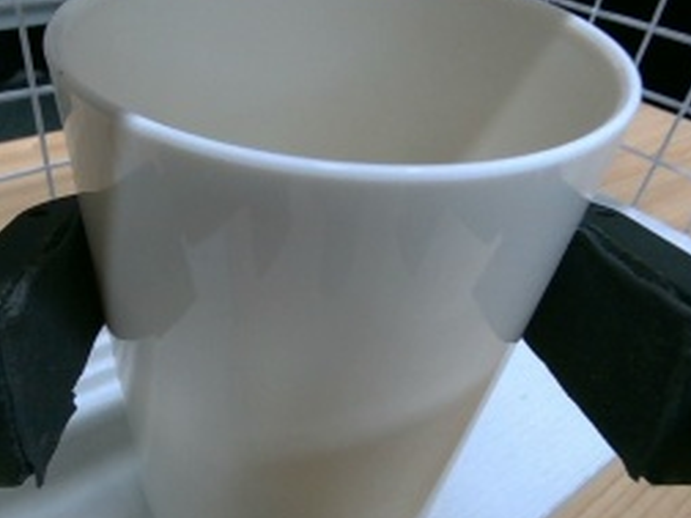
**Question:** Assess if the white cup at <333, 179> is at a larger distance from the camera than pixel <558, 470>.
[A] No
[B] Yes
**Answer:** A

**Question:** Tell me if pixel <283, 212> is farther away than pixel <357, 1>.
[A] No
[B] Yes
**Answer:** A

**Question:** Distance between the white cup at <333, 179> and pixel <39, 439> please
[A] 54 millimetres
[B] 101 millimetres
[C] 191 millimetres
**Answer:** A

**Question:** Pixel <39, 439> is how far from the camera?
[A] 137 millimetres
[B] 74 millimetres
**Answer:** B

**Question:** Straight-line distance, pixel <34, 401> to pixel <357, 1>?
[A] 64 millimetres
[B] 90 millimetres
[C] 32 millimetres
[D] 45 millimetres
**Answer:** B

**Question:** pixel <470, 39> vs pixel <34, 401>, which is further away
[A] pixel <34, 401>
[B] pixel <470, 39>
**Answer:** B

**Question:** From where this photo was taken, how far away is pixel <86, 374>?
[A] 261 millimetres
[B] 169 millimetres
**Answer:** B

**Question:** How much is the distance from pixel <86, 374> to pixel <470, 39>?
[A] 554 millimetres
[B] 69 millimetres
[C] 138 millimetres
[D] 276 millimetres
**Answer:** C

